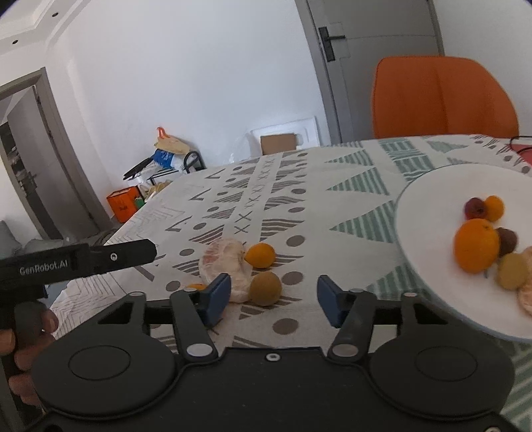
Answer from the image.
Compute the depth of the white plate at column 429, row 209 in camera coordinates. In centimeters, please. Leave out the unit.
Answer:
19.0
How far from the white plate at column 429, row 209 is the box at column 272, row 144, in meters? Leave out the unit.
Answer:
1.536
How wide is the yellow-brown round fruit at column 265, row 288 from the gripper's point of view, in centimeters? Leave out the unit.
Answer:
2.5
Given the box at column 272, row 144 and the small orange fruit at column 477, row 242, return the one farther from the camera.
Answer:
box
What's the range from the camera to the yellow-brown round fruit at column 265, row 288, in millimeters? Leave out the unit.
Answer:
185
